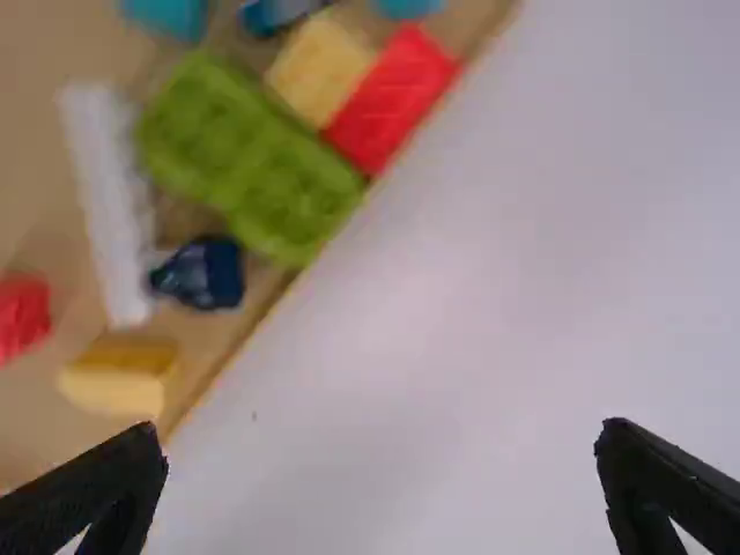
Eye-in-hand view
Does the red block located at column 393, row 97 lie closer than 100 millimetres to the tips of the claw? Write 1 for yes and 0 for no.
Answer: 0
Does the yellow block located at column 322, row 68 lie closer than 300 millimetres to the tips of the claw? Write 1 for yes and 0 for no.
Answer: 1
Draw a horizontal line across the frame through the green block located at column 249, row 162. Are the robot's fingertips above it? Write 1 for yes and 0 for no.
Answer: 0
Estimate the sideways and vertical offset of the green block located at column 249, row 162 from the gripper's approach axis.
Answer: left by 58 millimetres and up by 33 millimetres
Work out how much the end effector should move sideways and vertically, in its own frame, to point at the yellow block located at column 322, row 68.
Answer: left by 26 millimetres and up by 70 millimetres
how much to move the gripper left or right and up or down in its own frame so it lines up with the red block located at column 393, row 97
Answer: right by 6 millimetres and up by 57 millimetres
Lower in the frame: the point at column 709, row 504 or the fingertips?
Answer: the point at column 709, row 504
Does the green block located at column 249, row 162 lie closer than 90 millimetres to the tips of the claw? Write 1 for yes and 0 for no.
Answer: 0
